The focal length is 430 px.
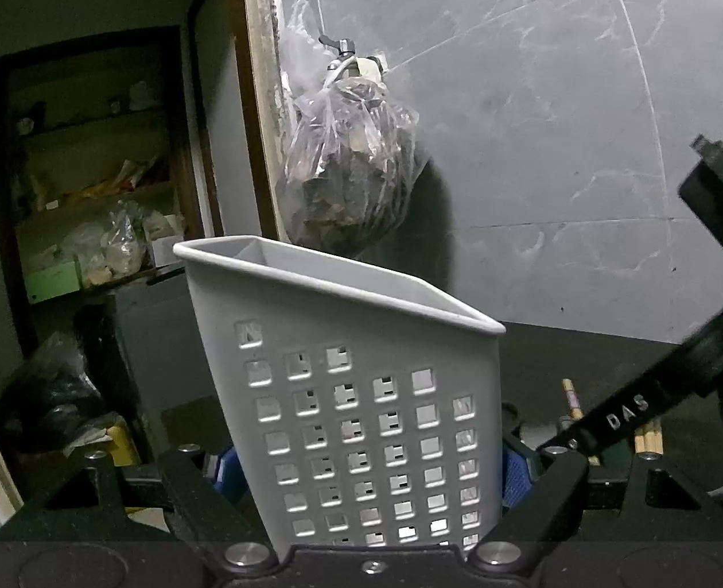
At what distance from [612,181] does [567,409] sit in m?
0.286

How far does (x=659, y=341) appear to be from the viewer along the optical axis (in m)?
0.414

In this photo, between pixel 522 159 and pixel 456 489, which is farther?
pixel 522 159

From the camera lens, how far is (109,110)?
165.8 cm

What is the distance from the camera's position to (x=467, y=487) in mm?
111

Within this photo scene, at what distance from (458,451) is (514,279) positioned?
20.78 inches

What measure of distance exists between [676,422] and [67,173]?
7.127 feet

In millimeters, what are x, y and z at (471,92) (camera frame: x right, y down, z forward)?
(158, -300, 574)

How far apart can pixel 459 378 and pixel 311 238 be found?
465 millimetres

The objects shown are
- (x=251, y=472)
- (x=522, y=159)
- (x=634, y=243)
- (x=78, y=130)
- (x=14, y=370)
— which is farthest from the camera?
(x=78, y=130)

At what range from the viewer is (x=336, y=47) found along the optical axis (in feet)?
2.261

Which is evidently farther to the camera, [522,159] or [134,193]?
[134,193]

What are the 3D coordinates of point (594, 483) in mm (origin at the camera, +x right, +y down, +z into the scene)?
(58, 47, 89)

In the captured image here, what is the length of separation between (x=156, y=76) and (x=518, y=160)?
194.8 centimetres

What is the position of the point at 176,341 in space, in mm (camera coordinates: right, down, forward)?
(-489, 119, 1060)

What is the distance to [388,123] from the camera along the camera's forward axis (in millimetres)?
571

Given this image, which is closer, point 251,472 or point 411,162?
point 251,472

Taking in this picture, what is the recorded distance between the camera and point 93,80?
1.607 metres

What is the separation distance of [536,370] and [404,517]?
1.166 ft

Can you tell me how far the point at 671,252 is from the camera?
0.391 metres

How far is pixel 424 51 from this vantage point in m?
0.623

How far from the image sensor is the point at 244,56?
0.837 meters

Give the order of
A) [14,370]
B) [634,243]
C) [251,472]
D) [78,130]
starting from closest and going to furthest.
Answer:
1. [251,472]
2. [634,243]
3. [14,370]
4. [78,130]
